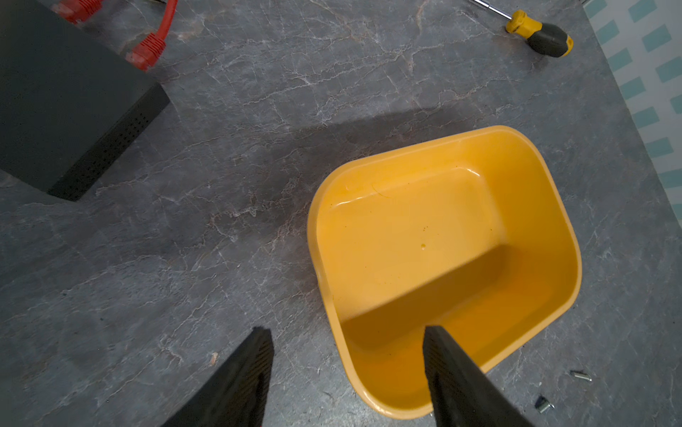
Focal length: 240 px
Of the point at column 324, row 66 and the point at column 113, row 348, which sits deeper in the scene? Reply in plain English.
The point at column 324, row 66, it's more distant.

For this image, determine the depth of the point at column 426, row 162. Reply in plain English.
Depth: 231 millimetres.

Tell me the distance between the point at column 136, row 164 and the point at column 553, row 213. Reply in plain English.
Just about 378 millimetres.

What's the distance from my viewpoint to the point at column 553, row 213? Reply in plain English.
236 millimetres, roughly.

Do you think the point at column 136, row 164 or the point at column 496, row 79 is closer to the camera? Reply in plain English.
That's the point at column 136, row 164.

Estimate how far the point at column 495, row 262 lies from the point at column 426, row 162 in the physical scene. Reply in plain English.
My estimate is 142 millimetres.

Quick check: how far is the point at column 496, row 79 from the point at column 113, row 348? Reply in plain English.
Roughly 491 millimetres in a straight line.

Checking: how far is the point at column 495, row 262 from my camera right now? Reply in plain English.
Depth: 272 millimetres.

